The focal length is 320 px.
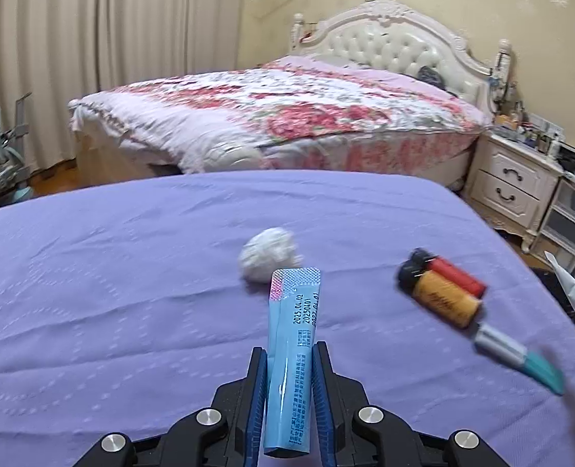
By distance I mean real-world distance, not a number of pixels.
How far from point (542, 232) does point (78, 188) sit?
3.035 m

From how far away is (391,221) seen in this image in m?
0.322

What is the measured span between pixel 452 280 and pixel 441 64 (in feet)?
7.204

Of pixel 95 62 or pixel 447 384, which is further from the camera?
pixel 95 62

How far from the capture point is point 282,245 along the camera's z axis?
0.719 feet

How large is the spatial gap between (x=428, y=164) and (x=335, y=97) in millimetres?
455

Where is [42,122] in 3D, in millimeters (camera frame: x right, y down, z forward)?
(-1949, -986, 1849)

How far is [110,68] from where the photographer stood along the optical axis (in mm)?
2042

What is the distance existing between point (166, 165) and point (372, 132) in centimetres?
52.7

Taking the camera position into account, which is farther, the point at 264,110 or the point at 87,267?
the point at 264,110

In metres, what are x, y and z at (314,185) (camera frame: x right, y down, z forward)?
(0.034, -0.060, 0.386)

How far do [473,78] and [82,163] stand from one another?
262.0 centimetres

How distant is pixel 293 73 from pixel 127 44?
1.468 meters

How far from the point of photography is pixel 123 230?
0.941 feet

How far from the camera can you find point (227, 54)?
2.798 m

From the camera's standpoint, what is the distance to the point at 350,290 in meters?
0.232

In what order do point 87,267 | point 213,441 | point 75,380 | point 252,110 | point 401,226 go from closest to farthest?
point 213,441 < point 75,380 < point 87,267 < point 401,226 < point 252,110

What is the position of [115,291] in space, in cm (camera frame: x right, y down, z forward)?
(-13.4, 4.1, 21.5)

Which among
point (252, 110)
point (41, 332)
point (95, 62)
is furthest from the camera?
point (95, 62)

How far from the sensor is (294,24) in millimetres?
2520

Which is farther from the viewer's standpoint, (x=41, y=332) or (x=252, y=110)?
(x=252, y=110)

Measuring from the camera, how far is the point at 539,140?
1.419 meters

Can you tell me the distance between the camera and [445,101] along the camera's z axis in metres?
1.406
